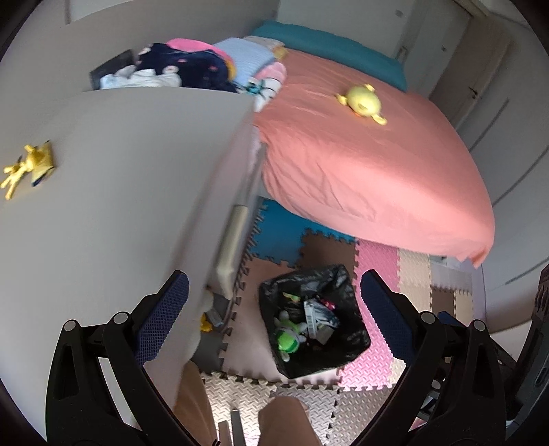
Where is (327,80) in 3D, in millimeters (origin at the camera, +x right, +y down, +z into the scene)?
(310, -811, 1007)

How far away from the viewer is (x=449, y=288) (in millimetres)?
984

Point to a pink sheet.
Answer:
(360,164)

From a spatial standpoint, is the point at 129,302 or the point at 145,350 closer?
the point at 145,350

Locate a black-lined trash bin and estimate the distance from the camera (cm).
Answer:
(347, 353), 59.5 cm

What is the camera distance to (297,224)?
1.056 m

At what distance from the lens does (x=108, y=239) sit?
0.153 m

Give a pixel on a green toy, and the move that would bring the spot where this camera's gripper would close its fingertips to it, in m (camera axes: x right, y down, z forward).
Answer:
[287,341], offset (0.043, 0.361, 0.479)

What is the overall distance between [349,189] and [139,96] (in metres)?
0.742

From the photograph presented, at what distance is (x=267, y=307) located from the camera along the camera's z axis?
644 mm

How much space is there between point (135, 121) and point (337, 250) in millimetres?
975

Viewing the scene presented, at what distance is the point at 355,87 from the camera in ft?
2.734

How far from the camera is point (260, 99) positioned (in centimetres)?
68.0

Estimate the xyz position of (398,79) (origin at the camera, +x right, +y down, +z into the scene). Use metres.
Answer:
(1.031, -1.168, 1.233)

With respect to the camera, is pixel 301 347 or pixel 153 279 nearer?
pixel 153 279

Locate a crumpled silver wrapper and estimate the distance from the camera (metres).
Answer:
(318,317), 0.771 metres

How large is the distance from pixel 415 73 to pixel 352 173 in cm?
346.1

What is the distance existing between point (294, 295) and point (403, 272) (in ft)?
2.203

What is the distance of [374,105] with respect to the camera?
0.797 meters

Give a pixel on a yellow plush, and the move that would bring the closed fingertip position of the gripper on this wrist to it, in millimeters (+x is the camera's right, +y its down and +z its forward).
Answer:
(361,101), offset (400, -577, 667)

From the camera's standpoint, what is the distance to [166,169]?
0.661 feet

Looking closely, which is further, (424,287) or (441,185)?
(424,287)

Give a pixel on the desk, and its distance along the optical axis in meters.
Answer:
(120, 205), 0.172 meters
